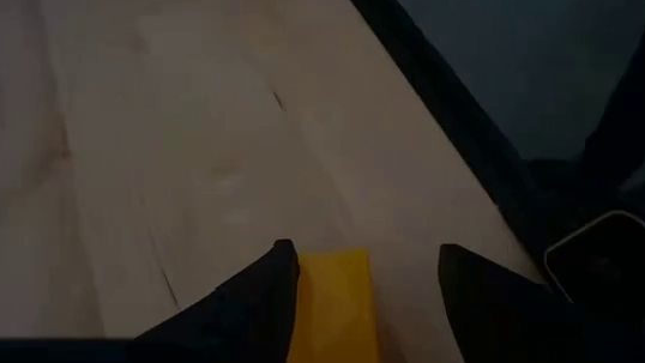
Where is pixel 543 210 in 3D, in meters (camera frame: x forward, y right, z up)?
(0.134, 0.079, -0.010)

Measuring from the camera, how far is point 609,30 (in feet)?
0.548

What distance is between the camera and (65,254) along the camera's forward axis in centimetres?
15.5

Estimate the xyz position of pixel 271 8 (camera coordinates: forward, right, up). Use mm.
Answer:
(203, -26, 88)

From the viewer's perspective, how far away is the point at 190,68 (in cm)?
19.1

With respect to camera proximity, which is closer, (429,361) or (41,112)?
(429,361)

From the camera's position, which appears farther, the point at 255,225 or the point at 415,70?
the point at 415,70

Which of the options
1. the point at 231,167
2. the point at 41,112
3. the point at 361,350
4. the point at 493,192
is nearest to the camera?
the point at 361,350

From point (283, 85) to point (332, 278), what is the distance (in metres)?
0.098

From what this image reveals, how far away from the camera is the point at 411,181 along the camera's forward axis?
0.493 feet

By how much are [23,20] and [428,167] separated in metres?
0.232

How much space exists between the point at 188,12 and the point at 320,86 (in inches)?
3.52

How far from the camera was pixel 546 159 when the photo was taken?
0.470 ft

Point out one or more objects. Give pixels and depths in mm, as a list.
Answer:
- yellow block [335,325]: 111 mm

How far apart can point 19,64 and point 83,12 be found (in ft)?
0.139

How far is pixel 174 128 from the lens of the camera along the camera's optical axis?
0.176 m

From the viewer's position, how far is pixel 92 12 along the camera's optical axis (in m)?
0.218

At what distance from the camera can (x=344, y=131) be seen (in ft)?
0.539
